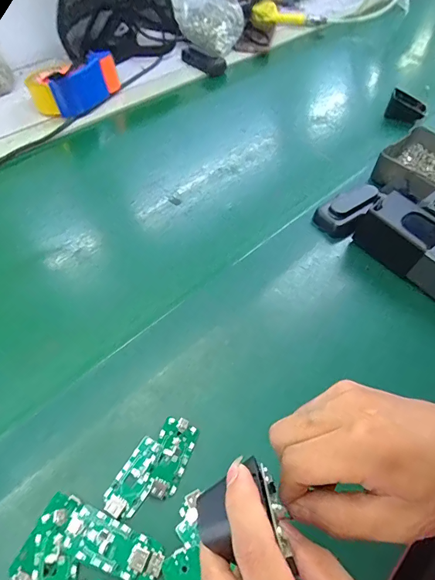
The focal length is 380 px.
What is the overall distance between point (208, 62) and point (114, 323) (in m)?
0.657

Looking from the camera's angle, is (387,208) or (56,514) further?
(387,208)

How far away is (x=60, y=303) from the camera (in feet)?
3.336

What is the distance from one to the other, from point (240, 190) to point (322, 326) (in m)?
0.261

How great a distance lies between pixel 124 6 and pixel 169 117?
0.876 ft

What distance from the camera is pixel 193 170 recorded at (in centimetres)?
59.6

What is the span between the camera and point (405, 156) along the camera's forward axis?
60.4 centimetres

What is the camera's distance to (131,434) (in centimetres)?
34.4

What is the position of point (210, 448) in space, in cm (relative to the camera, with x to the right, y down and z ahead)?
(-0.6, 14.1, 34.0)

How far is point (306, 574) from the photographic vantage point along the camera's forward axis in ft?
0.630

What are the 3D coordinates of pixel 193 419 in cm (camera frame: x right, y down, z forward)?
(-2.2, 11.9, 35.0)

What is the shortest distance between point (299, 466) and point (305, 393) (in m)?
0.173

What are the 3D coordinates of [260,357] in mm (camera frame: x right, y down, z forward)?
(44, 70, 396)

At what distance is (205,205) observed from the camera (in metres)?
0.546

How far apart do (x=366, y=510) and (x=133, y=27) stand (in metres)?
1.012

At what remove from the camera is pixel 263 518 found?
0.586ft

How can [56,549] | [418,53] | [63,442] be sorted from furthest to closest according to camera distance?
1. [418,53]
2. [63,442]
3. [56,549]

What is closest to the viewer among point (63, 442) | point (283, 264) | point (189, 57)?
point (63, 442)

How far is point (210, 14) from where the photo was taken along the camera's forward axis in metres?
0.862

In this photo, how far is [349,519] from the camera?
0.661ft

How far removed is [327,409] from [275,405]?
15.5 centimetres

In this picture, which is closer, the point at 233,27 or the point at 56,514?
the point at 56,514

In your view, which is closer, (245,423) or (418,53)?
(245,423)
